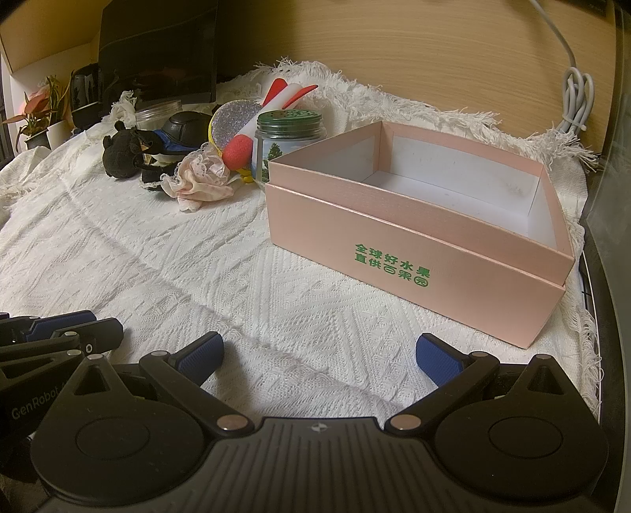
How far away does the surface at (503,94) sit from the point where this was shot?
26.8 centimetres
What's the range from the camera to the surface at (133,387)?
7.0 centimetres
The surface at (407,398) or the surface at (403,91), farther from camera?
the surface at (403,91)
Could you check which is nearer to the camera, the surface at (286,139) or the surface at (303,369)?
the surface at (303,369)
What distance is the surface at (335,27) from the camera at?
34.6 centimetres
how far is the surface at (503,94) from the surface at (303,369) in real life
38.3 centimetres
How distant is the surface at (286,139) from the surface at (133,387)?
23.6 centimetres
